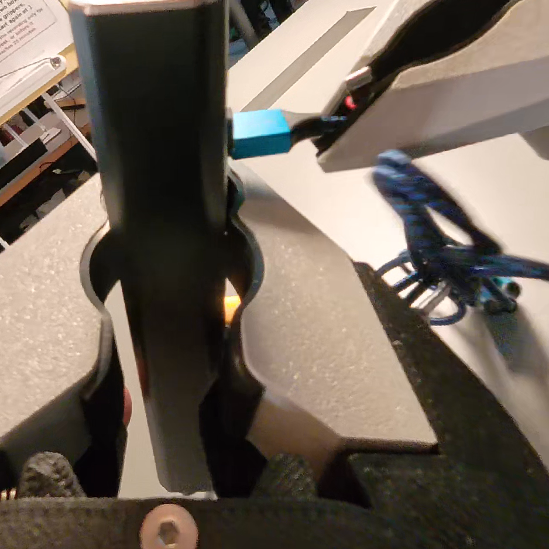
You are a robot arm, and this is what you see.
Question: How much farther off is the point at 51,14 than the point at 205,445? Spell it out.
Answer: three hundred six millimetres

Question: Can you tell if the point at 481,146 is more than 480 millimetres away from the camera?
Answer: nope

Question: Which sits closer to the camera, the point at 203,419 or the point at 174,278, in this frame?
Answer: the point at 174,278

